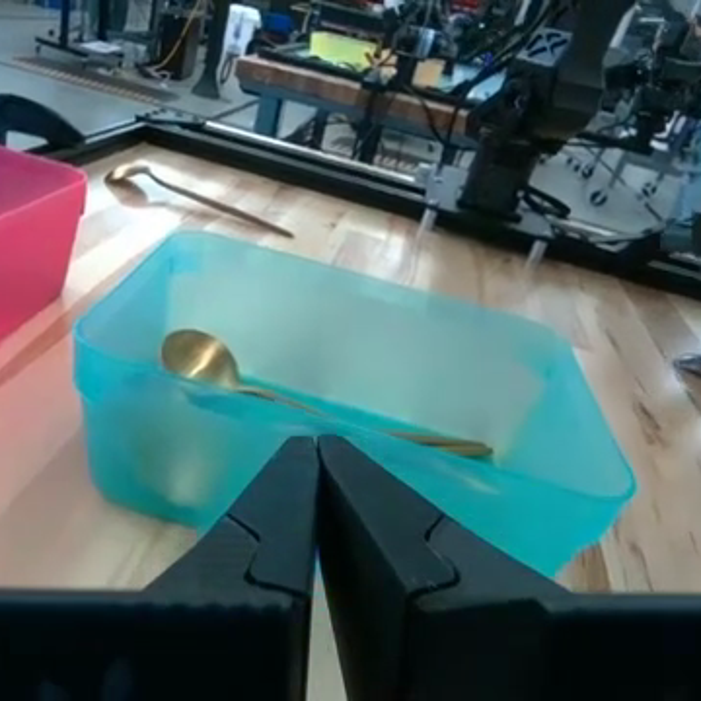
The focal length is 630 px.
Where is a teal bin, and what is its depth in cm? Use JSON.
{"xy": [411, 361], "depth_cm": 30.9}
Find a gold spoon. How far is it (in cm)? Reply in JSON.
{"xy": [195, 357], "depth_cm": 29.7}
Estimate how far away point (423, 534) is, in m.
0.070
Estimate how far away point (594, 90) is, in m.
0.536
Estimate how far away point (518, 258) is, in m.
0.597
